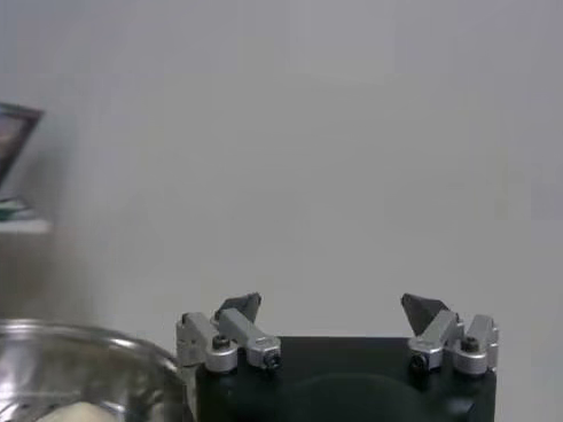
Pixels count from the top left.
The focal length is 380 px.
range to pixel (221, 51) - 0.734 metres
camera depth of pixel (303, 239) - 0.553 metres
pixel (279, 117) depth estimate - 0.616 metres
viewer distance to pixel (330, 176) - 0.537 metres
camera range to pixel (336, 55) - 0.565 metres
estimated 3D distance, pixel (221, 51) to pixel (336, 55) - 0.270 metres
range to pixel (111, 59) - 0.976 metres
